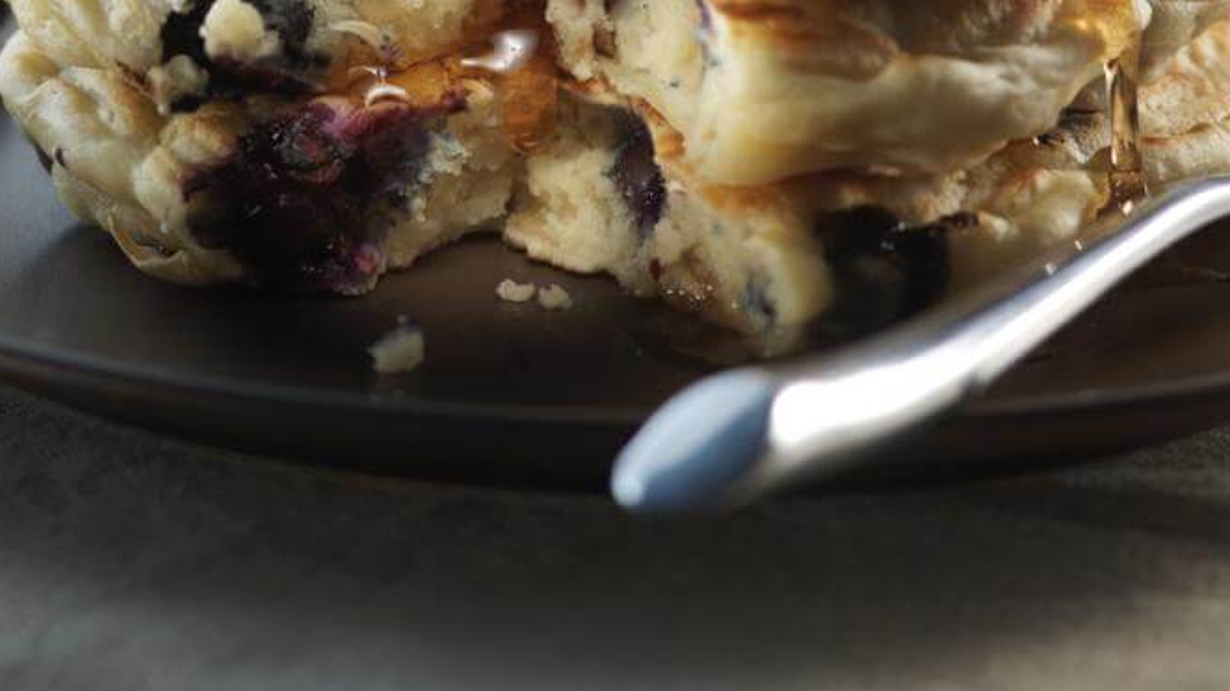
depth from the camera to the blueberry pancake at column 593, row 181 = 38 centimeters
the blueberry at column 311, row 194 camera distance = 37 centimeters
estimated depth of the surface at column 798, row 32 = 35 centimeters
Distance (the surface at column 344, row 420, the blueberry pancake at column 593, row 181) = 5 centimeters
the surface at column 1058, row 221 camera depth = 36 centimeters
